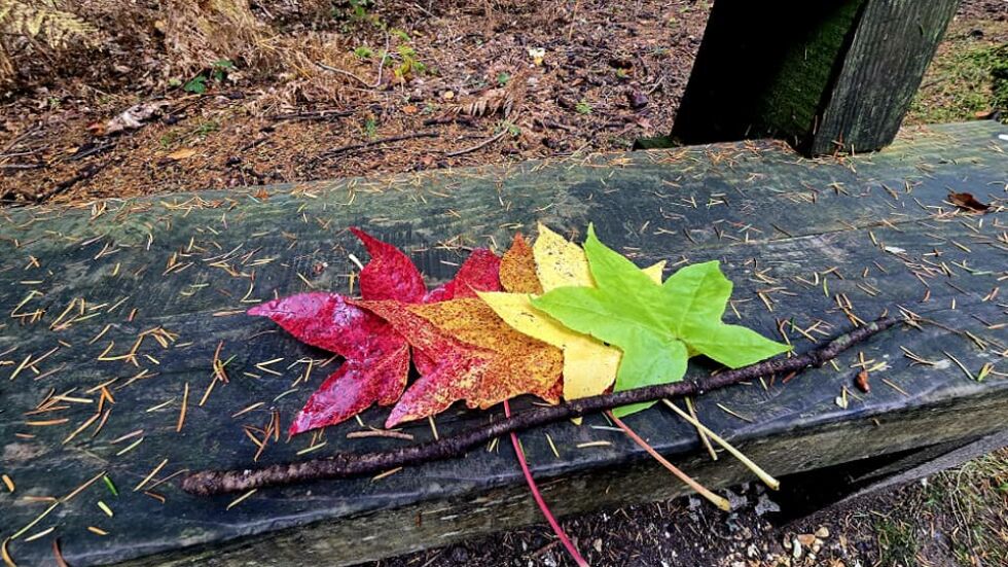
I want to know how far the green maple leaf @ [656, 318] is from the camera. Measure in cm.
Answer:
About 30.6cm
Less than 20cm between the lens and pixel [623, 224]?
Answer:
Nope
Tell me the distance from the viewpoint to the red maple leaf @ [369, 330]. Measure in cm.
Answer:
About 30.7cm
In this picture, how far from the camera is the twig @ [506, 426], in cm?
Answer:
About 27.3cm
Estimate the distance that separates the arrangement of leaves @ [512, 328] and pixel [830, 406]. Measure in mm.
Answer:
About 164mm
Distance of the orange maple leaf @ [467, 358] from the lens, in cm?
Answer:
About 29.3cm
